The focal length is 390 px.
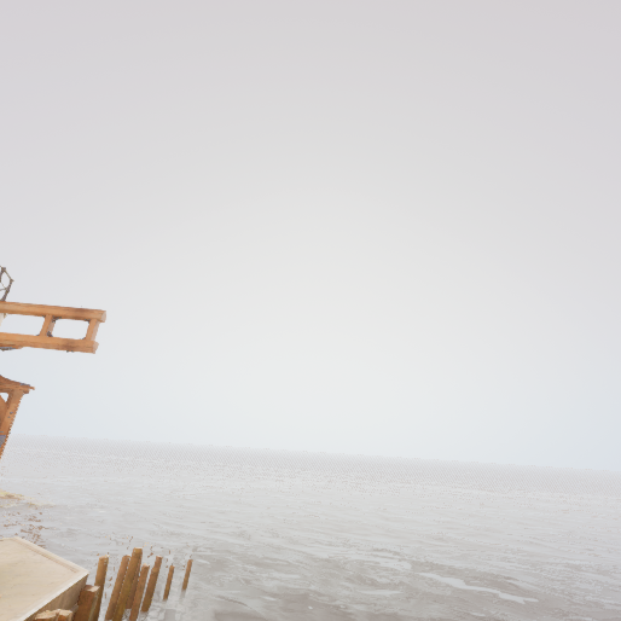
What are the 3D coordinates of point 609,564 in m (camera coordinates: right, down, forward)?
(20.95, 17.69, 26.69)

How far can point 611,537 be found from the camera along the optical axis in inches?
1474

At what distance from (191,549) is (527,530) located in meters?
32.5

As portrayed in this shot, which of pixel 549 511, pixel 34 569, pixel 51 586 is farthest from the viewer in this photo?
pixel 549 511

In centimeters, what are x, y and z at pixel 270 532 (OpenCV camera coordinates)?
(-303, 1751, 3173)

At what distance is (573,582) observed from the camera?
2221 centimetres

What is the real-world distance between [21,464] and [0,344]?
97.0 meters

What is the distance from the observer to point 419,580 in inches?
842

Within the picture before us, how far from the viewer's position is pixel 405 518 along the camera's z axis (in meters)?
41.7

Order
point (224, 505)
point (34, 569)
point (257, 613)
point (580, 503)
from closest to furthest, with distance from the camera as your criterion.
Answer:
point (34, 569)
point (257, 613)
point (224, 505)
point (580, 503)

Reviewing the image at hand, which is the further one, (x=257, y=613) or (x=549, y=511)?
(x=549, y=511)

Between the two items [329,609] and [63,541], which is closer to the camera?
[329,609]

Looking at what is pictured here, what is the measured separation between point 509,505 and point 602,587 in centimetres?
4333

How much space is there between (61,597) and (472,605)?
16.9 metres

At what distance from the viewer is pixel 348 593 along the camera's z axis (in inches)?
745

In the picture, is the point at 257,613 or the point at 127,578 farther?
the point at 257,613

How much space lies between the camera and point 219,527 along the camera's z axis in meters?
32.6

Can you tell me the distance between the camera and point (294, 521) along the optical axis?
36947 millimetres

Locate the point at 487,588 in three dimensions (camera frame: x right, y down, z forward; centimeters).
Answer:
(938, 1457, 2050)

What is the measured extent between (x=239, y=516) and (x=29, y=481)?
36981mm

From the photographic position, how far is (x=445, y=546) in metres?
29.7

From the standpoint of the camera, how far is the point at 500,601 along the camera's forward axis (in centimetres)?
1884

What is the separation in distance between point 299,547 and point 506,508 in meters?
43.4
